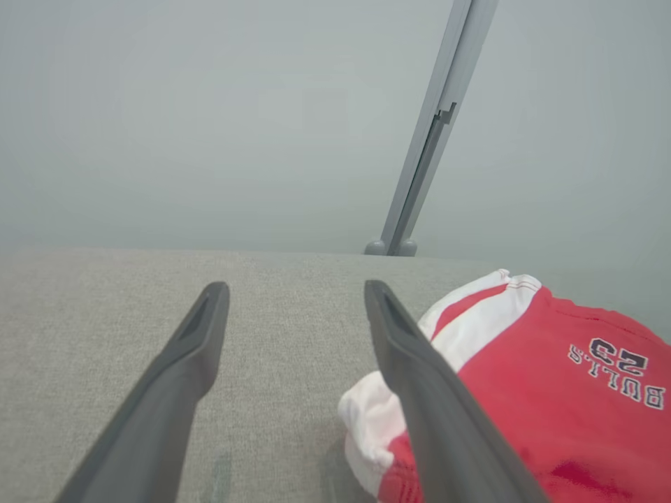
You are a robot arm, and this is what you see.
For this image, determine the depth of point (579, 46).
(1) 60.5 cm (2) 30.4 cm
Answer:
1
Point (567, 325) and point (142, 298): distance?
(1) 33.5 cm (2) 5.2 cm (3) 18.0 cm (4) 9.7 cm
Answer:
1
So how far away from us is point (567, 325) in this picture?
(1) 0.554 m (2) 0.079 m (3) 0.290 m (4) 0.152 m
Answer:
3
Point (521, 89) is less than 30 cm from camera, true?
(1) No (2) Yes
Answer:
1
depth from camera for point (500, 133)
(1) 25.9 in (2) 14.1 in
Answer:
1
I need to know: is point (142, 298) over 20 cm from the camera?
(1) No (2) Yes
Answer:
2
